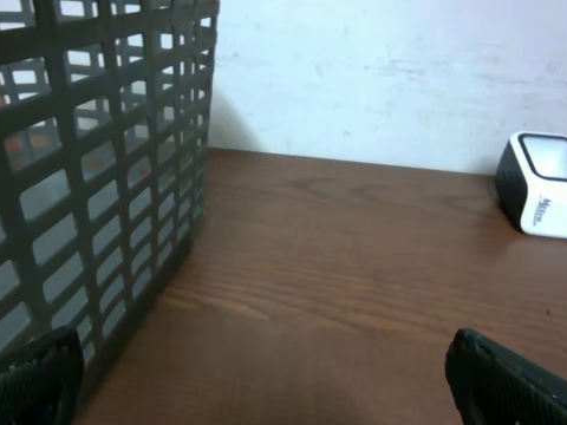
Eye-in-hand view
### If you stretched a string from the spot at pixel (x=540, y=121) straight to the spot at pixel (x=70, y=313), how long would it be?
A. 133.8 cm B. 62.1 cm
B. 62.1 cm

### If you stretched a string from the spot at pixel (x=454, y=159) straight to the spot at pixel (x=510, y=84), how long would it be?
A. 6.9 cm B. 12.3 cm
B. 12.3 cm

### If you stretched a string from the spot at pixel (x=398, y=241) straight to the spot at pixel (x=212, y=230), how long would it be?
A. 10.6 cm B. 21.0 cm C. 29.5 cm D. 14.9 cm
B. 21.0 cm

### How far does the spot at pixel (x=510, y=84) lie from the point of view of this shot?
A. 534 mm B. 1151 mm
A. 534 mm

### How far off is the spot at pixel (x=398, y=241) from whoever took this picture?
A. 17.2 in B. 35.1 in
A. 17.2 in

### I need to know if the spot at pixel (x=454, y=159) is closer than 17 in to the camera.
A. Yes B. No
B. No

